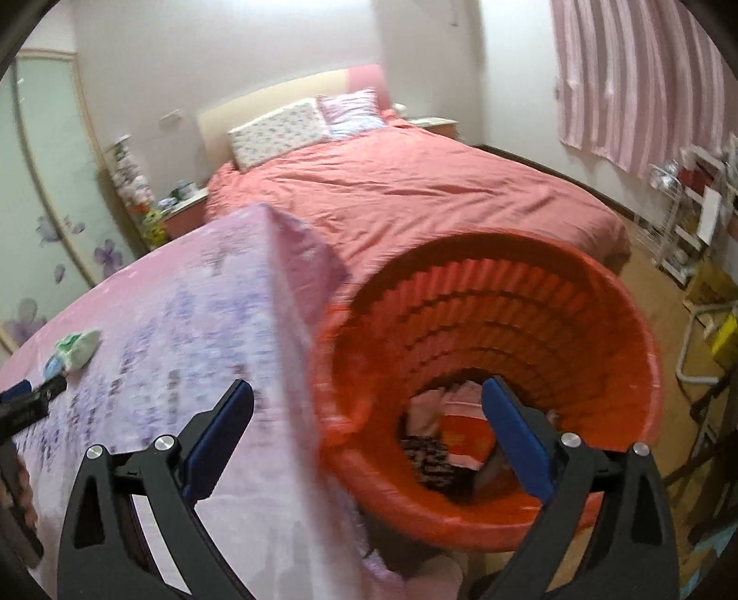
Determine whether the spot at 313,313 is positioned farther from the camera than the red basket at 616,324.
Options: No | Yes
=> Yes
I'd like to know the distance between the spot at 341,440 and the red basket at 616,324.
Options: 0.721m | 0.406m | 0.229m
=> 0.229m
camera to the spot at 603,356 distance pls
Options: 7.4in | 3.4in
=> 7.4in
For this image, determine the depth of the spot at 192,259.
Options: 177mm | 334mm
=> 334mm
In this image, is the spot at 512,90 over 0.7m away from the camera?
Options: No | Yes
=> Yes
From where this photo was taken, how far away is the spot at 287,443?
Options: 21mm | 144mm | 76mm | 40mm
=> 144mm
